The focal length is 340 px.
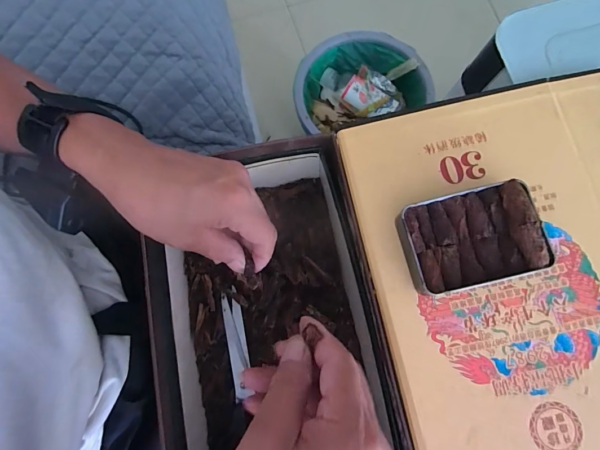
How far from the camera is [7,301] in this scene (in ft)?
0.730

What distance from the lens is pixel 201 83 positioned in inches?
18.75

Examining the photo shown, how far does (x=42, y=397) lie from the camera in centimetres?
23.7

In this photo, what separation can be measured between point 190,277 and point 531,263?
0.963ft

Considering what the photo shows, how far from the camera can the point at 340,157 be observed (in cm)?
28.4

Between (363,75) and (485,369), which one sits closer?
(485,369)

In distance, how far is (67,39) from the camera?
0.420 metres

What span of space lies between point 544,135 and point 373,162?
0.447 ft

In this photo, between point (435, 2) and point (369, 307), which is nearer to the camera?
point (369, 307)

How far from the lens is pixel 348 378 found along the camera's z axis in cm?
18.6

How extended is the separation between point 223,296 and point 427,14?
1.405 meters

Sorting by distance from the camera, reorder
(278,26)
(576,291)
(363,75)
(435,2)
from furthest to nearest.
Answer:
(435,2) > (278,26) > (363,75) > (576,291)

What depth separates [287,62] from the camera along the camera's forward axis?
3.126ft

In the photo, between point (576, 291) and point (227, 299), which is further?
point (227, 299)

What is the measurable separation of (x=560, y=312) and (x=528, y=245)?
0.196 ft

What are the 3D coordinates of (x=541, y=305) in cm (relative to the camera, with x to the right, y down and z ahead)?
(17.3, 5.8, 24.3)

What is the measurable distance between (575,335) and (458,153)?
0.504ft

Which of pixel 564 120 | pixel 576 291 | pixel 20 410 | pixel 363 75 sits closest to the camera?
pixel 20 410

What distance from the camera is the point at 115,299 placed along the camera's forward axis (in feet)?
1.081

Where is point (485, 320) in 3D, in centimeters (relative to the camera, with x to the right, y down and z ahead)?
(13.3, 6.8, 24.2)

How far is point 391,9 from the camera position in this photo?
1.329m

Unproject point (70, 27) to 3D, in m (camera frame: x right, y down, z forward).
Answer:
(-0.282, -0.242, 0.417)

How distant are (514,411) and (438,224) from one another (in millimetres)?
136
